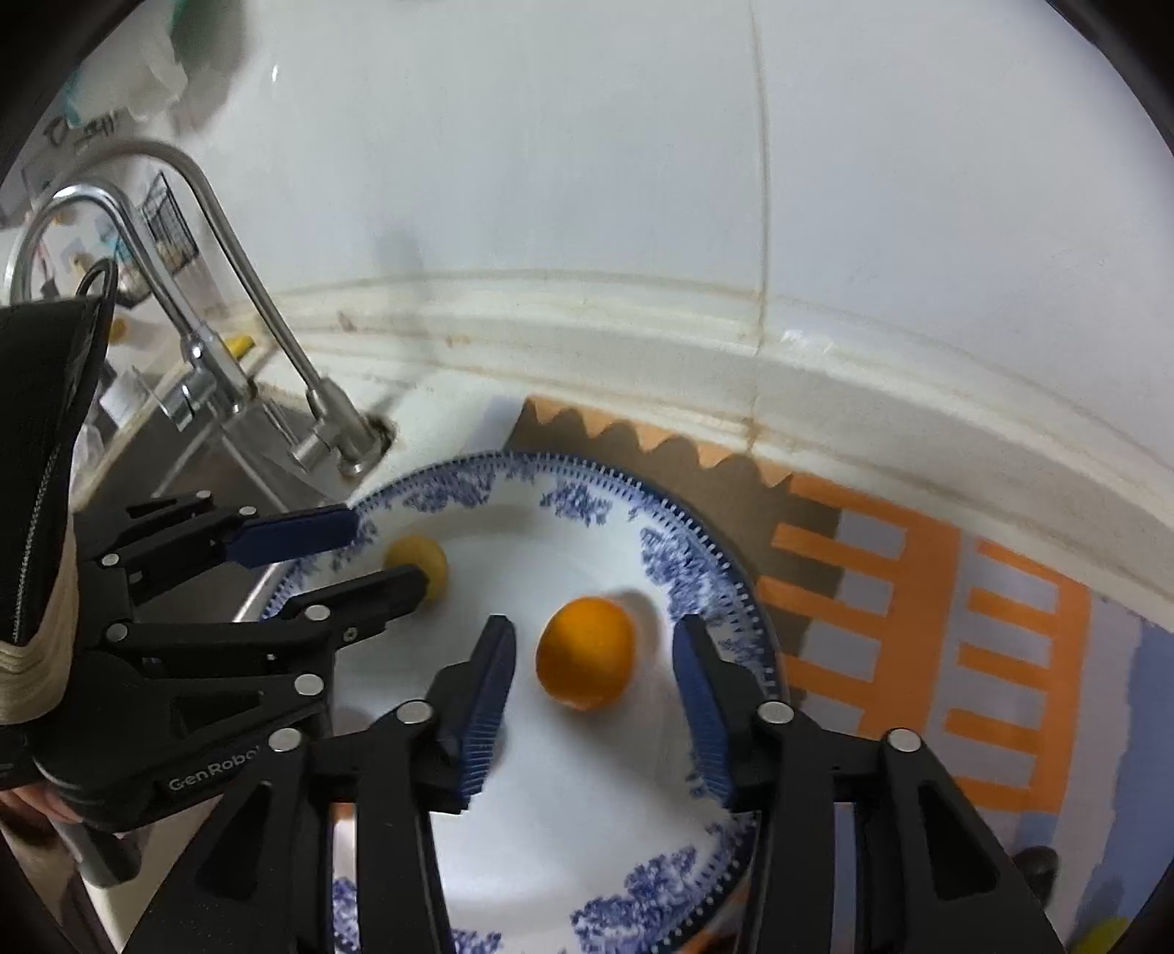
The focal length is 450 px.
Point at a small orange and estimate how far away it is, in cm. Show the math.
Location: (585, 660)
Endpoints: (543, 633), (632, 671)
Apparent size = sqrt((632 - 543)**2 + (671 - 633)**2) = 97 px
Real size ~ 2.8 cm
Depth = focal length * real size / apparent size = 450 * 2.8 / 97 = 13.0 cm
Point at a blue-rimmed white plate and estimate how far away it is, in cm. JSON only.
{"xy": [593, 839], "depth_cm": 10.9}
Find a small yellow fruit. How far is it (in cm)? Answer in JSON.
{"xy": [422, 551], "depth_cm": 16.1}
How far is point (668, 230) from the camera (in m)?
0.157
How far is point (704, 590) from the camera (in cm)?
14.6
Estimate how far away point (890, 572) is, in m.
0.144
